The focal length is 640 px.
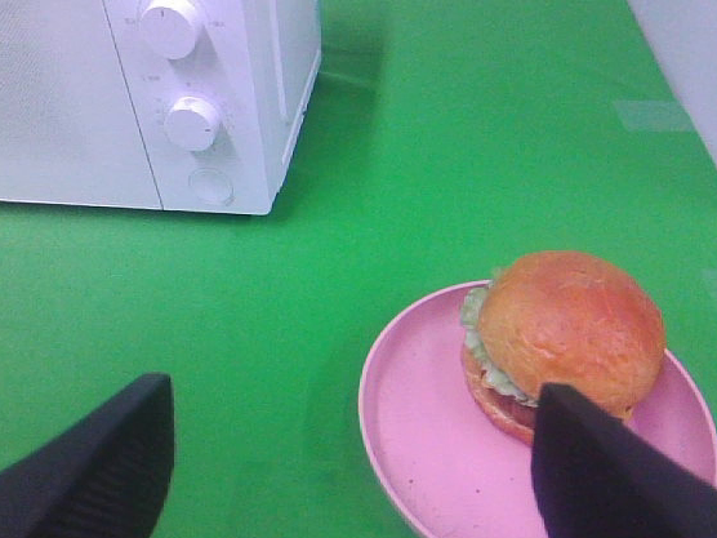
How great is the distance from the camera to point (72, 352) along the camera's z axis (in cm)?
46.0

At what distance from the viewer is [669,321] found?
469mm

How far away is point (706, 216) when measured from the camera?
0.55 metres

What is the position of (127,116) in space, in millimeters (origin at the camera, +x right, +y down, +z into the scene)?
(-170, -112, 475)

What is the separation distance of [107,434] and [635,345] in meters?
0.29

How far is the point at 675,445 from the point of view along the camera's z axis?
380 millimetres

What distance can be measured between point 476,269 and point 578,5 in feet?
1.69

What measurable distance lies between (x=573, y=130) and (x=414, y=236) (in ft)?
0.74

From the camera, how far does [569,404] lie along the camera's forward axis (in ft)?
0.36

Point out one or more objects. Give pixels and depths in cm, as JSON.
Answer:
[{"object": "pink plate", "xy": [431, 453], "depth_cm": 38.9}, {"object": "burger", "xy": [566, 337], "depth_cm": 32.6}]

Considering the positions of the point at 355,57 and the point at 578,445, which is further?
the point at 355,57

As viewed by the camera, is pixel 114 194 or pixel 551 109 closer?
pixel 114 194

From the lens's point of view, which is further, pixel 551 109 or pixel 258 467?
pixel 551 109

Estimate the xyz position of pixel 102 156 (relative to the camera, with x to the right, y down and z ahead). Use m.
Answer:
(-0.200, -0.088, 0.505)

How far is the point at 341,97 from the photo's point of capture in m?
0.70

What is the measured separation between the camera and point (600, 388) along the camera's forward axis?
32.3 centimetres

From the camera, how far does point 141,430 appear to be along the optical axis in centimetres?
10.0

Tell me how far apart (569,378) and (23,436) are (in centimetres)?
33.3
